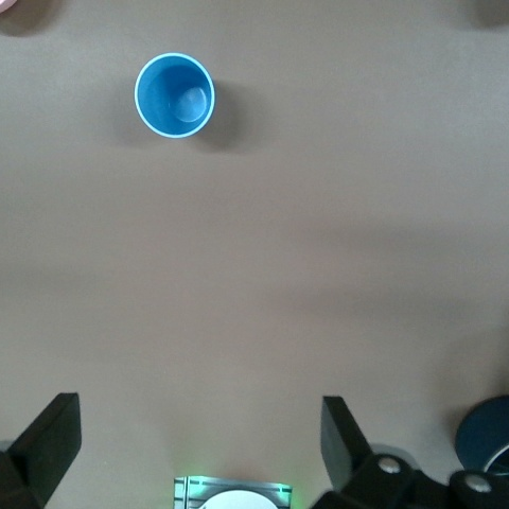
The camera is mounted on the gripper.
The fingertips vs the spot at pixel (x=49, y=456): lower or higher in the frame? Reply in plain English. In the frame, the fingertips appear higher than the spot at pixel (x=49, y=456).
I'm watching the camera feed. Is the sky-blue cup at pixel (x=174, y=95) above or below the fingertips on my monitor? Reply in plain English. In the picture, the sky-blue cup at pixel (x=174, y=95) is above the fingertips.
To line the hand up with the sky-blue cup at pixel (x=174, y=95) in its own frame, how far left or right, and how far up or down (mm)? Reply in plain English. To center the sky-blue cup at pixel (x=174, y=95) on the tool axis, the gripper moves 55 millimetres to the left and 213 millimetres up.
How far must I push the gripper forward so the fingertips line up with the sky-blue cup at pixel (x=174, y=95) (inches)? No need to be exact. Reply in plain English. Ignoring sideways offset, the sky-blue cup at pixel (x=174, y=95) is ahead of the fingertips along the approach axis by 14 inches.
